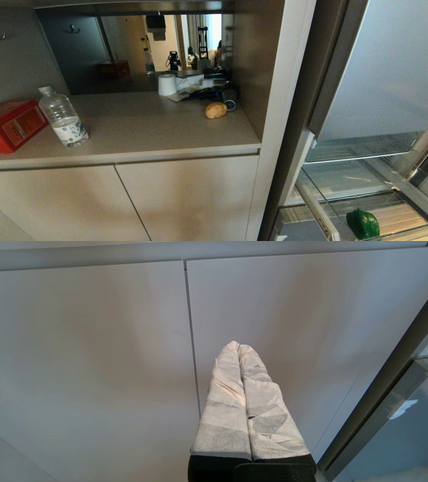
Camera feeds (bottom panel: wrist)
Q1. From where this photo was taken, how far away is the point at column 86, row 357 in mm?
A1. 465 mm from the camera.

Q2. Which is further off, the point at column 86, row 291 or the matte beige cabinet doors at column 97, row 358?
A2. The matte beige cabinet doors at column 97, row 358 is more distant.

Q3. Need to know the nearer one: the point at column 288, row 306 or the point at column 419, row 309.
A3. It's the point at column 288, row 306.

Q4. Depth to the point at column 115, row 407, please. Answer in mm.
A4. It's about 585 mm away.

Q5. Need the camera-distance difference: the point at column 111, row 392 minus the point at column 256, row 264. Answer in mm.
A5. My estimate is 153 mm.

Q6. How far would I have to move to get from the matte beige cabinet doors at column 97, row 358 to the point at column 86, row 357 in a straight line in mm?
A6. The distance is about 19 mm.

